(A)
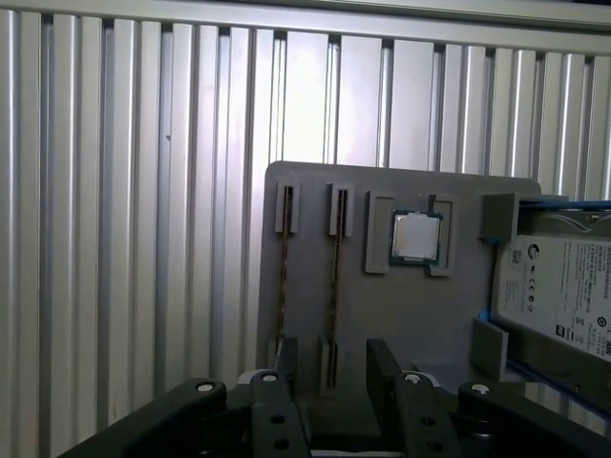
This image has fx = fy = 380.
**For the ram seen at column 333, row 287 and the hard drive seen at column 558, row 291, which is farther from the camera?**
The ram.

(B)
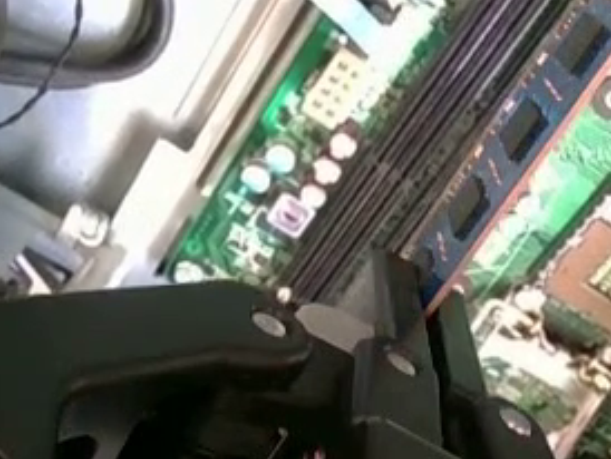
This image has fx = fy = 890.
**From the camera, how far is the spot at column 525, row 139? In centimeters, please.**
15.6 centimetres.

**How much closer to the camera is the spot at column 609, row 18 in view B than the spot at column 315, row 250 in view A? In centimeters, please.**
11.5 centimetres.

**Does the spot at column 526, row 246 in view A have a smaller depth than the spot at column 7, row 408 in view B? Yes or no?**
No.

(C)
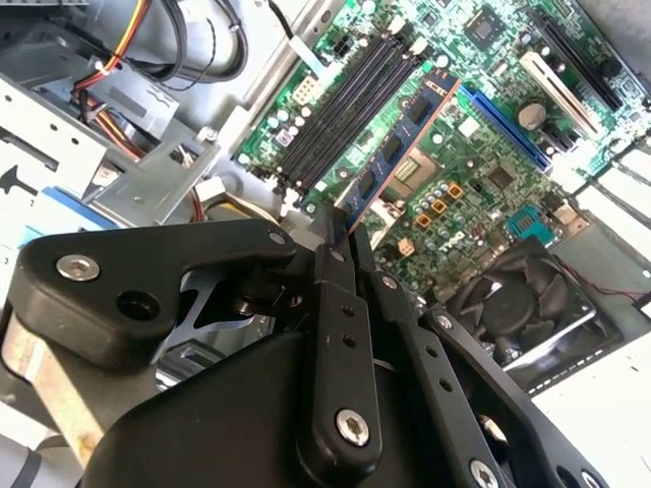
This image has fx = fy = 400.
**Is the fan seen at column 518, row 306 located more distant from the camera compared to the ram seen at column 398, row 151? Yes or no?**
Yes.

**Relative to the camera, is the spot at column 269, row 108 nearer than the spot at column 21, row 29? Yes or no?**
No.

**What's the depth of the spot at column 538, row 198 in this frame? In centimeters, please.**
34.7 centimetres.

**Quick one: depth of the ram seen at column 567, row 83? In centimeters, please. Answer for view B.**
15.3 centimetres.

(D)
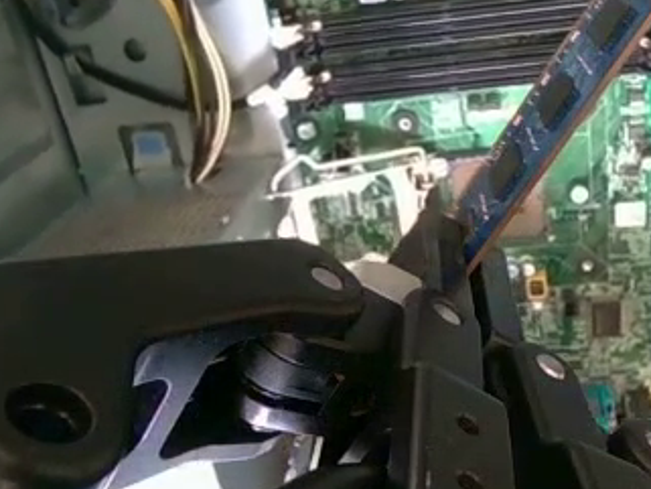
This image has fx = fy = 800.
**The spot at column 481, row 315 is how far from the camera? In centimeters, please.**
13.7 centimetres.

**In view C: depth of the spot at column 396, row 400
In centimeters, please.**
8.1 centimetres.

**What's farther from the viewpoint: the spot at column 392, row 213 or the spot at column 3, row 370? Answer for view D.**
The spot at column 392, row 213.

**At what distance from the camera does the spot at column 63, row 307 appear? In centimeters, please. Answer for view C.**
6.2 centimetres.

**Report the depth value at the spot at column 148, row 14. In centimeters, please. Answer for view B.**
26.1 centimetres.

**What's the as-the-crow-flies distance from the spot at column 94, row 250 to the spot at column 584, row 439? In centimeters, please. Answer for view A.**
27.9 centimetres.

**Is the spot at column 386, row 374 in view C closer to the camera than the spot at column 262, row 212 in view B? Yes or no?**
Yes.

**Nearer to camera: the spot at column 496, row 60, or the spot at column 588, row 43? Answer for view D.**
The spot at column 588, row 43.

